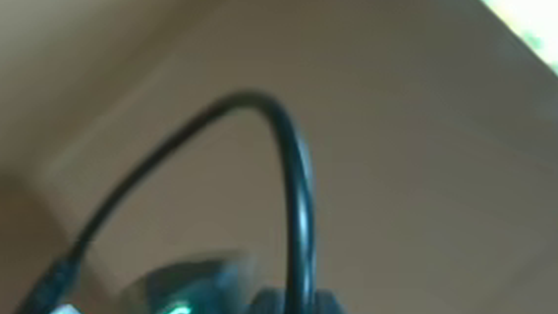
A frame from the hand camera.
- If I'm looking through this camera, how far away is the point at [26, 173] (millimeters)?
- 1123 millimeters
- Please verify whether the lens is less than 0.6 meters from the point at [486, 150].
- nope
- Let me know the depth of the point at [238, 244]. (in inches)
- 41.0 inches
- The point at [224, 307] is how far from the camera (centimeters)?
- 38.5 centimeters
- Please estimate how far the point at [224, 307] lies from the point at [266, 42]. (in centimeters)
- 69.1 centimeters
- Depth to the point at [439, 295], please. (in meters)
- 0.965 meters
